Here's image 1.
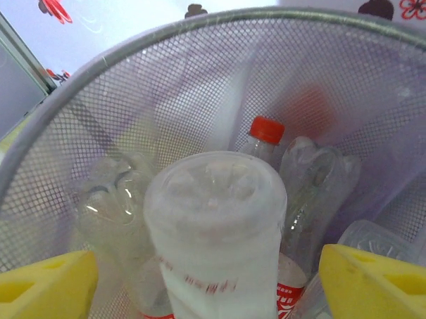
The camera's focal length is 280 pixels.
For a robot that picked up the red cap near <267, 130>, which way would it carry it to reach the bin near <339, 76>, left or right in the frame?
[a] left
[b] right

b

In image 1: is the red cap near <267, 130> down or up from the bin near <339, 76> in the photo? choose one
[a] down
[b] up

a

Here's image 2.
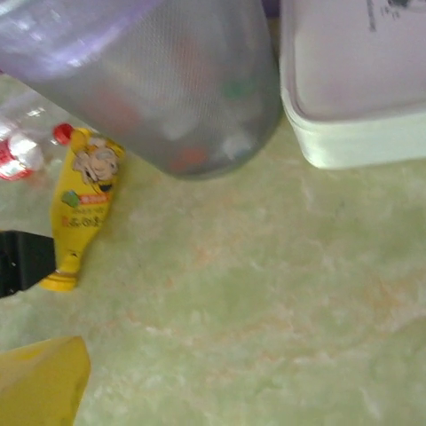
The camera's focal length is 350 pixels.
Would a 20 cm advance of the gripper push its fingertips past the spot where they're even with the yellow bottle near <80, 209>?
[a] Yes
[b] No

b

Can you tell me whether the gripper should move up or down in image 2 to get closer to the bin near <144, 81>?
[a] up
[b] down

a

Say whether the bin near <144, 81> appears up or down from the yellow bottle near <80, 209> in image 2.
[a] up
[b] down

a

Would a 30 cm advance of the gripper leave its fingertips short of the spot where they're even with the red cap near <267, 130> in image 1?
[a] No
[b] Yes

a

